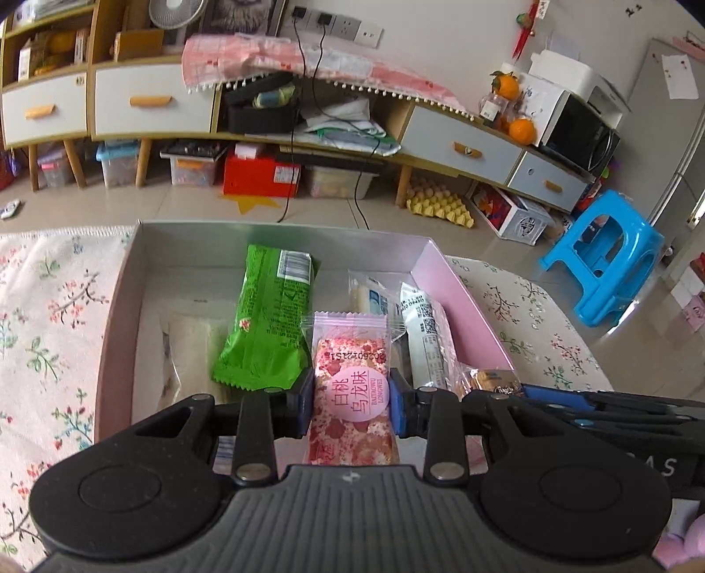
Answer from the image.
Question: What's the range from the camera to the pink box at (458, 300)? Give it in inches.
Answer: 10.4

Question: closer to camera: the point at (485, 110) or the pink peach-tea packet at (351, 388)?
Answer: pink peach-tea packet at (351, 388)

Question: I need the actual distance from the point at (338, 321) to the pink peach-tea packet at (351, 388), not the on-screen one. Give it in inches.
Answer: 1.5

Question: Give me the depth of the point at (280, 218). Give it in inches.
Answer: 35.3

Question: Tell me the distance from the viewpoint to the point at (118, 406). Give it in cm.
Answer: 13.1

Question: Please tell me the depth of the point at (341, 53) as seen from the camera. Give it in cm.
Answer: 74.2

